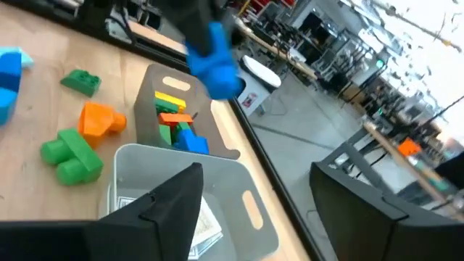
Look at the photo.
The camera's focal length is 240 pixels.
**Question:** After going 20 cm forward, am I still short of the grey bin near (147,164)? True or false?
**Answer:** False.

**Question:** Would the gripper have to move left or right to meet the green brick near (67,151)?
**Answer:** That's left.

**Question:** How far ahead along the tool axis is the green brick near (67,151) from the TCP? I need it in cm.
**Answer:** Around 14.5 cm to go.

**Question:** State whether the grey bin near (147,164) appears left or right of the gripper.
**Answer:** Hmm, left.

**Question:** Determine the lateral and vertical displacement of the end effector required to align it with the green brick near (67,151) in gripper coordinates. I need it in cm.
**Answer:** Move the gripper 20.1 cm to the left and 5.9 cm down.

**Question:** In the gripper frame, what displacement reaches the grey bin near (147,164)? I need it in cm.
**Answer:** Measured from the fingertips in gripper coordinates, the grey bin near (147,164) lies 11.5 cm to the left, 8.1 cm down and 15.7 cm forward.

